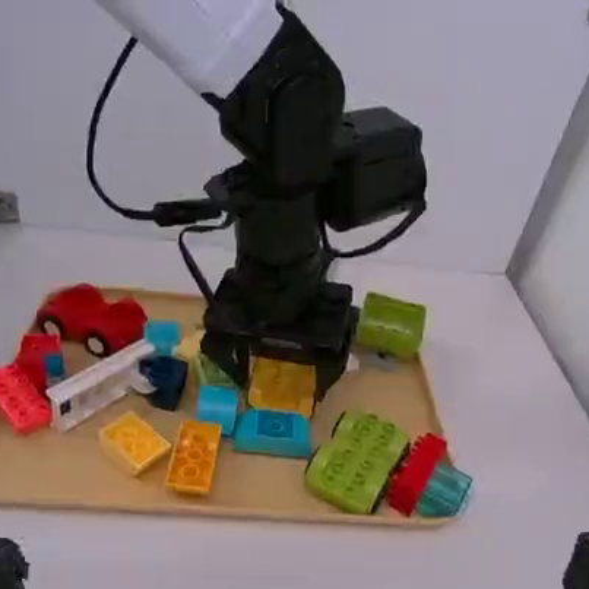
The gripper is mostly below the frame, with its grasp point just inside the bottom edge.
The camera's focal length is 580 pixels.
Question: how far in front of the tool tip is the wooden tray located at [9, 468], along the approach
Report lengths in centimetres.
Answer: around 27.5 centimetres

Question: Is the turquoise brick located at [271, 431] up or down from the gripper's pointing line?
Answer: down

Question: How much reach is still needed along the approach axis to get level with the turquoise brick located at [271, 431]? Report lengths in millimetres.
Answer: around 321 millimetres

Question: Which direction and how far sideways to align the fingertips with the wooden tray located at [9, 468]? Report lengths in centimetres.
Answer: left: 21.5 centimetres

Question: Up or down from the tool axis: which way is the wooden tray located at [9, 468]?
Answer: down

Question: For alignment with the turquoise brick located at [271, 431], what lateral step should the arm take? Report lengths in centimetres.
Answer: left: 2.2 centimetres

